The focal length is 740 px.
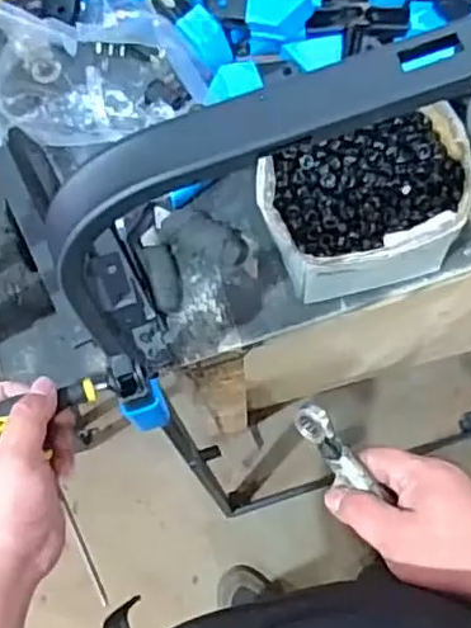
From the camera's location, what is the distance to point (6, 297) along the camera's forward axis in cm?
64.4

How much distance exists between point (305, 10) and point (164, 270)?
0.255m

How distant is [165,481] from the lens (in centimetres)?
135.4

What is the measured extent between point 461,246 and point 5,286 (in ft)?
1.304

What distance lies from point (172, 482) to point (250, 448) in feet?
0.525

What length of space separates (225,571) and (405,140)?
3.024ft

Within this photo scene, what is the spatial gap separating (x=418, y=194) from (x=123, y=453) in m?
0.900

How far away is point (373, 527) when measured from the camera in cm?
45.7

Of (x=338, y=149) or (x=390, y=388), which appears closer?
(x=338, y=149)

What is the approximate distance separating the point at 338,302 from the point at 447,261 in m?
0.102

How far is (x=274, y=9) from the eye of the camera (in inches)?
26.49

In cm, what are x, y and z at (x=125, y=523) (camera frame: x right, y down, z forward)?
(-20.7, 39.4, 134.6)

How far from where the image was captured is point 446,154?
628 mm

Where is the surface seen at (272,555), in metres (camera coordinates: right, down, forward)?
(0.068, 0.452, 1.346)

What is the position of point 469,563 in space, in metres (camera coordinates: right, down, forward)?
(0.136, 0.148, 0.426)

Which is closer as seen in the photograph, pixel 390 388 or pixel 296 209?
pixel 296 209

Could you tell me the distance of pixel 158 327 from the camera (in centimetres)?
65.0

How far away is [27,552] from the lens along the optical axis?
1.458ft

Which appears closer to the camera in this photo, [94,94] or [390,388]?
[94,94]

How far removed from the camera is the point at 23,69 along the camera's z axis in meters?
0.704

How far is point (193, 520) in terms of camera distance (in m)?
1.337
